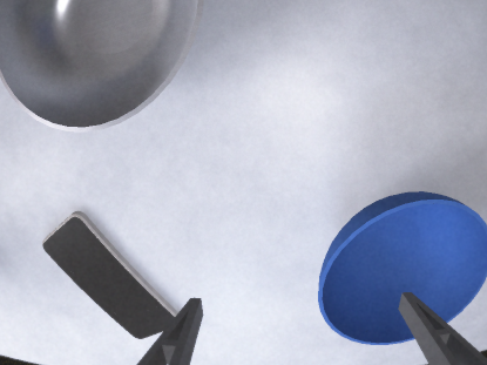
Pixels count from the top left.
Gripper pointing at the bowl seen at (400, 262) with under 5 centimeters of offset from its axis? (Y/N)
N

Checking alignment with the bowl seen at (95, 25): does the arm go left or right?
left

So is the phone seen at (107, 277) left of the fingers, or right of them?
left

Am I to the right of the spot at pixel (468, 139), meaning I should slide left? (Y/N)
N

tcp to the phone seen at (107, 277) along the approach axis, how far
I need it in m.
approximately 0.130 meters

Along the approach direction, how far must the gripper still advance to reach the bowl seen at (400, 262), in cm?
approximately 12.6 centimeters

